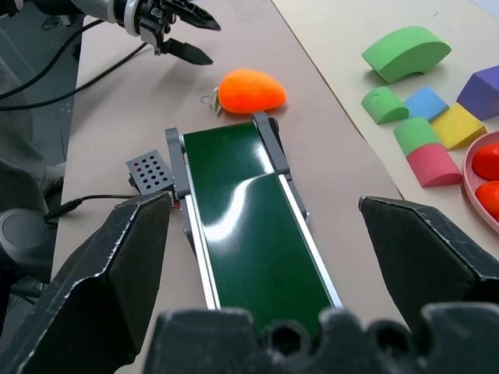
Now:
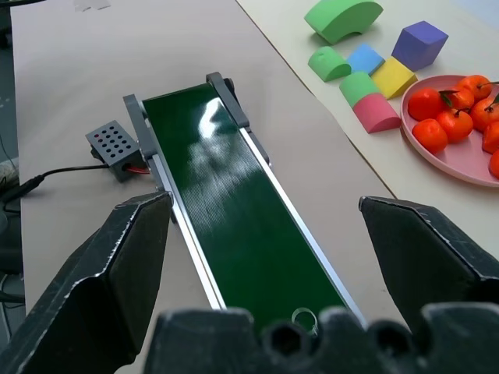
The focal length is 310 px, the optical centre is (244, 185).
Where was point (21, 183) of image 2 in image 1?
[61, 203]
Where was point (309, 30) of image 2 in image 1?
[366, 68]
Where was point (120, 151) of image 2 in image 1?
[156, 183]
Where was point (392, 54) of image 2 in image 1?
[458, 101]
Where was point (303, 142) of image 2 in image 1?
[347, 190]
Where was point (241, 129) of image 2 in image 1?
[280, 176]
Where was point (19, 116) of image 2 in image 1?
[71, 135]
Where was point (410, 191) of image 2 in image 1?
hidden
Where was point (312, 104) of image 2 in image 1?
[361, 149]
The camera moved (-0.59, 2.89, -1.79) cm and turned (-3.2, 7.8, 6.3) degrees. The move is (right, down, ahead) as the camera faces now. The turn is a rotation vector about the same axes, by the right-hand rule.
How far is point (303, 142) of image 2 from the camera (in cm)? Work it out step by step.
Match in image 1: (347, 190)
Lens distortion: small
With the camera's turn undone = (347, 190) rotated by (3.2, -7.8, -6.3) degrees = (301, 164)
Disparity in y = 164 - 142 = 22 px
Pixels from centre = 164 - 185 = -21 px
Depth = (focal length · move down - pixels from centre · move ahead) / disparity = (310 · 2.89 - (-21) · (-1.79)) / 22 = (895.9 - 37.59) / 22 = 858.31 / 22 = 39.0 cm
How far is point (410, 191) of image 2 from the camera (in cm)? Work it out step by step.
Match in image 1: hidden, so can't triangulate
Depth by eye ≈ 34.8 cm
